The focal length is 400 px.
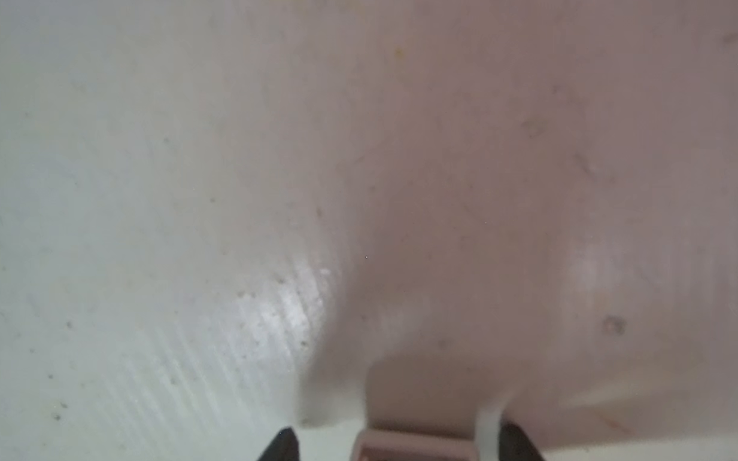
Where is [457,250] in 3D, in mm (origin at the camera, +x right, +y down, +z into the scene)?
(18, 4, 79)

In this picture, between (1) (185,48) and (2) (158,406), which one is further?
(2) (158,406)

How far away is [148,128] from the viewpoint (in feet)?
0.26

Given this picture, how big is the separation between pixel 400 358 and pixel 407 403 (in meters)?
0.01

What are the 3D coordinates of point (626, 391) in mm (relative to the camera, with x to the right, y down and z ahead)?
(57, 33, 84)

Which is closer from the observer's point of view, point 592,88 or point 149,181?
point 592,88

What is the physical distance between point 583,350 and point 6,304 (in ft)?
0.45

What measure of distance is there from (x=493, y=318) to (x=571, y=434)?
1.43 inches

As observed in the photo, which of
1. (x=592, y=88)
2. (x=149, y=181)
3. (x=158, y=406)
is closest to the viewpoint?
(x=592, y=88)

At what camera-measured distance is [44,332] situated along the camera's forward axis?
0.11 m

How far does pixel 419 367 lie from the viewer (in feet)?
0.30

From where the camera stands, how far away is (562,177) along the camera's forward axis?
2.73 inches

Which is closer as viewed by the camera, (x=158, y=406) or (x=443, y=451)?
(x=443, y=451)

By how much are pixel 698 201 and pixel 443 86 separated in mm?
49

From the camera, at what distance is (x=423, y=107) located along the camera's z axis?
70mm

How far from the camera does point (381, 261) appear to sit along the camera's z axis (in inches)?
3.29

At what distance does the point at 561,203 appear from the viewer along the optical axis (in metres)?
0.07

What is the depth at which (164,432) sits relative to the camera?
11.7 cm

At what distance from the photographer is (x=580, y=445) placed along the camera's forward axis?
0.09 meters

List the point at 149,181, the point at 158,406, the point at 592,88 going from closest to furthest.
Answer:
the point at 592,88
the point at 149,181
the point at 158,406

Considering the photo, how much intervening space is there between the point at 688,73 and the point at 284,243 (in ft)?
0.26

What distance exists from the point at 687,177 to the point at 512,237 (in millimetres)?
31

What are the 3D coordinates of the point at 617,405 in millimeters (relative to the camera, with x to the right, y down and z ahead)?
(56, 37, 86)
